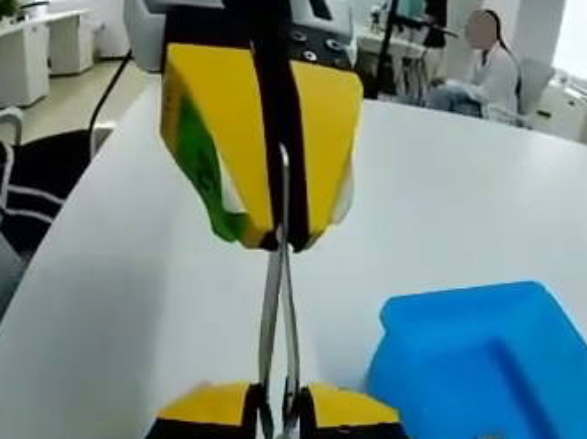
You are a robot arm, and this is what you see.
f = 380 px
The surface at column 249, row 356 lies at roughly 19.9 cm from the camera.
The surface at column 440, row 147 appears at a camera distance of 52.9 cm.
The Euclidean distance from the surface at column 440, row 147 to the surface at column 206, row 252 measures 40.9 cm.
